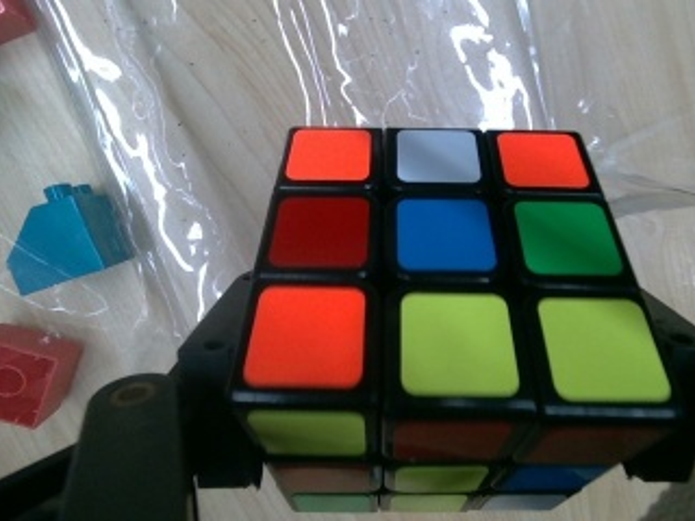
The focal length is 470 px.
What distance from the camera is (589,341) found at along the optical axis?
6.1cm

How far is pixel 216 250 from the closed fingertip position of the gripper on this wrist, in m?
0.129

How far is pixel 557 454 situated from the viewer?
0.066m

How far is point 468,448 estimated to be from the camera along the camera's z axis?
66mm

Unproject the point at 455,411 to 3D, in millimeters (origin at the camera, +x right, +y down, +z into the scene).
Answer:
(13, 19, 58)

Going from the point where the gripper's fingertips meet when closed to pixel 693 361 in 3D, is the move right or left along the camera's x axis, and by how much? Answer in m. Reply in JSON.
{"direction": "right", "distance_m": 0.034}

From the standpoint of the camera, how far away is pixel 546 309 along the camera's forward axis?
65 millimetres

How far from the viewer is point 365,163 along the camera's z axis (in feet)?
0.281

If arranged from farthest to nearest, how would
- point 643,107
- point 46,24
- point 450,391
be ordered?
point 643,107 > point 46,24 > point 450,391

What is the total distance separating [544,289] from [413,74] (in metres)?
0.166

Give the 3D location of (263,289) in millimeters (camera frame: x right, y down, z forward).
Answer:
(-12, 4, 70)

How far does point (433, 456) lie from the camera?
0.069m

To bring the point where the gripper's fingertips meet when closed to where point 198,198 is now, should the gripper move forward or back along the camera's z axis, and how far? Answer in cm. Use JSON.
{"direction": "forward", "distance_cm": 10.0}

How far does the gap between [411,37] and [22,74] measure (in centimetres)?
15.9

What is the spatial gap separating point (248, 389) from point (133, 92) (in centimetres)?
18.2

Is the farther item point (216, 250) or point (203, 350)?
point (216, 250)

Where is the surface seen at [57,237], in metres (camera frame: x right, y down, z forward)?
(-0.105, -0.008, 0.180)

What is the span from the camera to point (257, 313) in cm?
6.7

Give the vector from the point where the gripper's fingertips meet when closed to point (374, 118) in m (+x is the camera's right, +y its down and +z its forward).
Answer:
(-0.006, -0.070, 0.099)

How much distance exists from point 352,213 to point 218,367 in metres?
0.032

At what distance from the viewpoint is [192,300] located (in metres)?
0.218

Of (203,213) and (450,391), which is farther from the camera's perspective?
(203,213)

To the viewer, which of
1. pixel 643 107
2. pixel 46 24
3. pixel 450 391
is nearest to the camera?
pixel 450 391

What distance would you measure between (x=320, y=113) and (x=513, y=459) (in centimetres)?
17.2

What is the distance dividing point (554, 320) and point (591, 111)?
0.194 metres

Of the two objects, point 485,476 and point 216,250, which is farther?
point 216,250

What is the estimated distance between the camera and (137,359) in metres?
0.221
